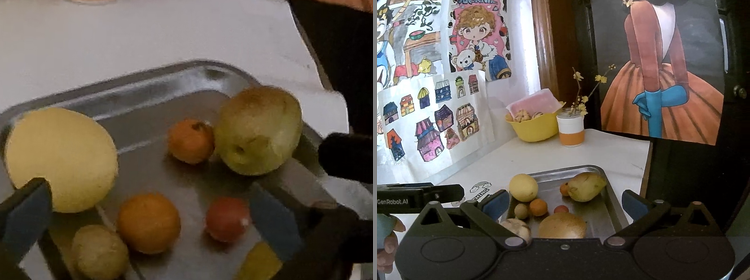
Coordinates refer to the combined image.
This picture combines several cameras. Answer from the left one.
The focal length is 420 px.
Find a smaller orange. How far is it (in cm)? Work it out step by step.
Position in the image: (191, 141)
Opposite edges: (190, 118), (190, 165)
Size in pixels = 165 − 118 = 47 px
True size ≈ 2.8 cm
Depth = focal length × true size ÷ size in pixels = 420 × 2.8 ÷ 47 = 25.0 cm
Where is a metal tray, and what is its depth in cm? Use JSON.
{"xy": [125, 96], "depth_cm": 29.5}
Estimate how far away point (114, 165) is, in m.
0.21
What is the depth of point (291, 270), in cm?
7.0
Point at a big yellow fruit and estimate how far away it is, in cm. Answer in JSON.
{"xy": [61, 167], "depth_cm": 19.4}
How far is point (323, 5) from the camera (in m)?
0.79
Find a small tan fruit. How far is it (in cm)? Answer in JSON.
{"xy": [100, 253], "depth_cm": 18.0}
